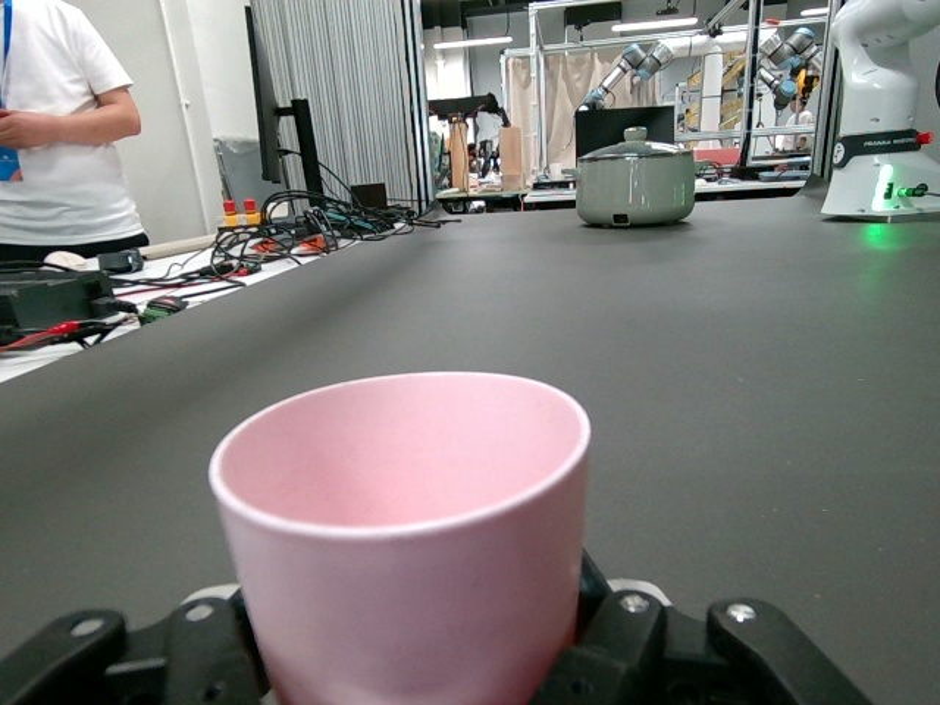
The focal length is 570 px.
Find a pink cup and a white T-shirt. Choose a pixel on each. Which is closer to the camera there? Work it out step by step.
Pink cup: at (403, 510), depth: about 13.5 cm
White T-shirt: at (69, 199), depth: about 133.9 cm
Comparison: 13.5 < 133.9
Closer: pink cup
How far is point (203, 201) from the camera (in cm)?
254.5
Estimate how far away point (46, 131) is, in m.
1.263
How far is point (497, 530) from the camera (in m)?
0.080
